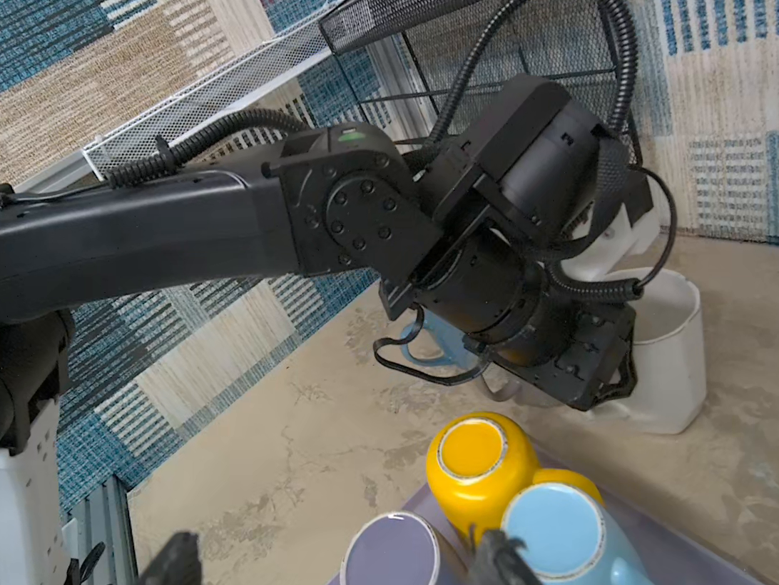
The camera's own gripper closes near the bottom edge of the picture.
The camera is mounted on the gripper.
**Figure out the distance from the fingertips to the white mug @ (665, 404).**
38.0 cm

**Q: lateral offset of the pale blue mug @ (579, 553) from the end effector's fingertips.**
right 13.4 cm

**Estimate depth: the yellow mug @ (479, 463).**
33.8 cm

